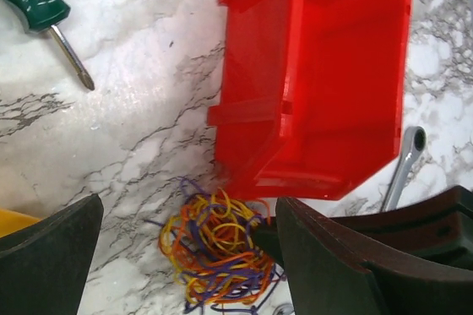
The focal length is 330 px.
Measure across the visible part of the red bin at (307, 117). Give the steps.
True span ≈ 12.5 cm
Edge pixels: (224, 69), (402, 84)
Span in pixels = sqrt((402 - 224)^2 + (84 - 69)^2) = 179 px
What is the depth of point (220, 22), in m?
0.245
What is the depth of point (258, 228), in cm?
22.6
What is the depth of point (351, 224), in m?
0.204
